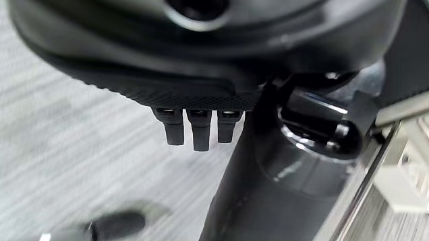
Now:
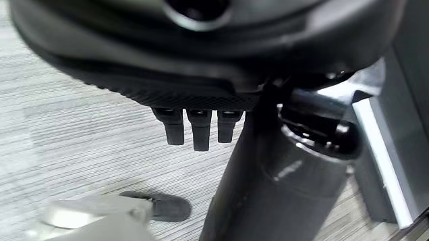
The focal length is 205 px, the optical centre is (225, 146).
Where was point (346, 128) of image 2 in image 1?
on the gripper
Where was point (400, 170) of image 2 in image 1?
hidden
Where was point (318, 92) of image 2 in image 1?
moved
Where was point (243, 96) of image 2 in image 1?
on the gripper
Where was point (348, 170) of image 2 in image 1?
on the gripper
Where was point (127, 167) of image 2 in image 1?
[47, 205]
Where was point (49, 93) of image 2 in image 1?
out of view
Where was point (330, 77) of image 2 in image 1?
on the gripper
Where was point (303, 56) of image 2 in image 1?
on the gripper
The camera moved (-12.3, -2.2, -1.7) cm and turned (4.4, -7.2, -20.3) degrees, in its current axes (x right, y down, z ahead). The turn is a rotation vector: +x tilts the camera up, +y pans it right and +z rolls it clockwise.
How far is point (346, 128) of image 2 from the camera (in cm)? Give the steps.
In image 1: it moves with the camera, so can't triangulate
Estimated depth ≈ 6.6 cm
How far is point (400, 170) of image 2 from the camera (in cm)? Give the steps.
In image 1: hidden, so can't triangulate
Estimated depth ≈ 69.3 cm
